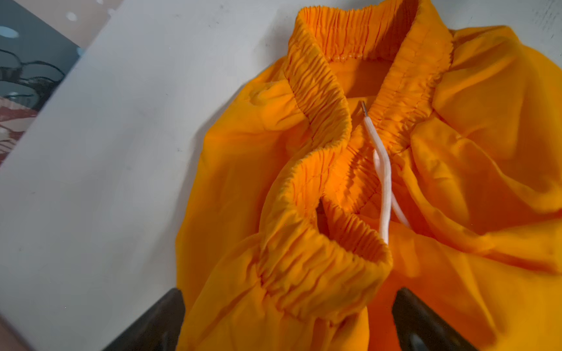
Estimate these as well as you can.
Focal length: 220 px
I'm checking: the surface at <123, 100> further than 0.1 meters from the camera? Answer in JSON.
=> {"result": true}
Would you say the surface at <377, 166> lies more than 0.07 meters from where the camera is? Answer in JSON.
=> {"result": true}
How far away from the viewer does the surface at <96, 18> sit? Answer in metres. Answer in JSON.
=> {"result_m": 0.27}
